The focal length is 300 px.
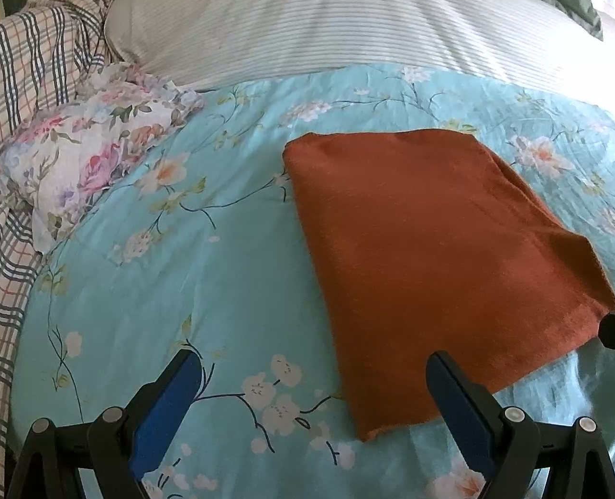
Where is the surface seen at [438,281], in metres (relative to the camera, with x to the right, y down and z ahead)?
(0.089, 0.021, 0.187)

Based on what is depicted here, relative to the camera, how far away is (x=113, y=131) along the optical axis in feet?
1.40

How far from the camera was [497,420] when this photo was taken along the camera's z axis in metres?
0.06

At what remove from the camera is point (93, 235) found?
0.35 meters

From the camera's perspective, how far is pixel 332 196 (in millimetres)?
260

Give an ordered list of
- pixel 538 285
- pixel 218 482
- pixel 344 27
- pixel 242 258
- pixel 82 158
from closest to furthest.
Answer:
pixel 218 482, pixel 538 285, pixel 242 258, pixel 82 158, pixel 344 27

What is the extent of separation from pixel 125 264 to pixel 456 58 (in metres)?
0.69

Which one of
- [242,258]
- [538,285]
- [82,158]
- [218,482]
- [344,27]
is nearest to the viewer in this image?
[218,482]

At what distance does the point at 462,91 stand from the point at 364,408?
56.3 centimetres

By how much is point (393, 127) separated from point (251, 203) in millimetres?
237

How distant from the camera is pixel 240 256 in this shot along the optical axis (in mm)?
278

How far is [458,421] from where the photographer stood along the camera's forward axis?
0.08m

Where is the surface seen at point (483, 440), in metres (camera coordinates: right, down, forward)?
(0.050, 0.053, 0.059)

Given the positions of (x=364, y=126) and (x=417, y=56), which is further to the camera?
(x=417, y=56)

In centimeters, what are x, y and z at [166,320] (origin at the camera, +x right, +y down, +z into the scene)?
(-12.6, 6.2, 23.8)

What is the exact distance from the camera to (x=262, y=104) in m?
0.48

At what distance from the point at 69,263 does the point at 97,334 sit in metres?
0.16

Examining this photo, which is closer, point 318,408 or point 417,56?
point 318,408

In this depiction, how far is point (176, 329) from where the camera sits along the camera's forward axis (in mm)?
231

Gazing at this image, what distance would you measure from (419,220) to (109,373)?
300 mm

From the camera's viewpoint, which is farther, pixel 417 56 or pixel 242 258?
pixel 417 56

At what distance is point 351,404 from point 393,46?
61.2 cm

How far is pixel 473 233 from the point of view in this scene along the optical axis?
213 millimetres
